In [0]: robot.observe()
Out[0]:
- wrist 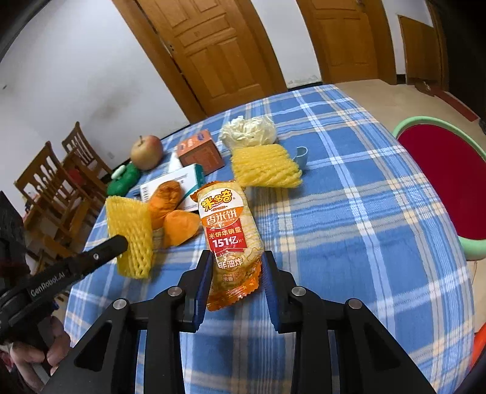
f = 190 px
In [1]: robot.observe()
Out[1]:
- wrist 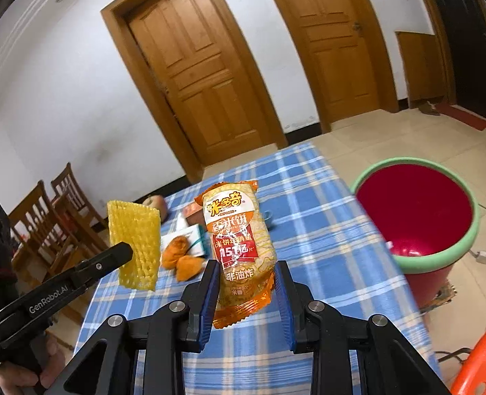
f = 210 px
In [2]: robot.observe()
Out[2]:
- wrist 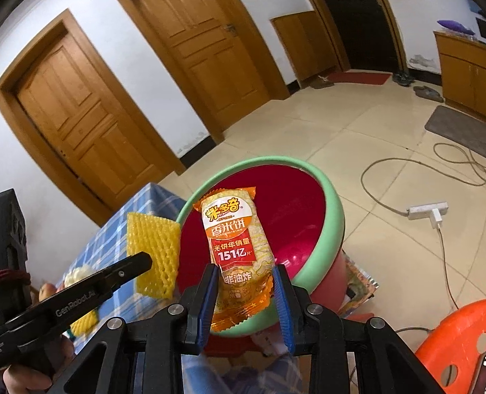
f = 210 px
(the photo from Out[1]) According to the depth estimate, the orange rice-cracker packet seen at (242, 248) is 0.120 meters from the camera.
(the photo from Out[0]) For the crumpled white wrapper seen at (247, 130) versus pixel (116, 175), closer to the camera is the crumpled white wrapper seen at (247, 130).
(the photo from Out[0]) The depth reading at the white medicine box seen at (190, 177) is 0.189 meters.
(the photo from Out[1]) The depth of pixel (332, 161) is 1.393 meters.
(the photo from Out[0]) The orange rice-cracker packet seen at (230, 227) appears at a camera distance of 0.126 meters.
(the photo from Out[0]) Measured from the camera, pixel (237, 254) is 0.117 meters away.
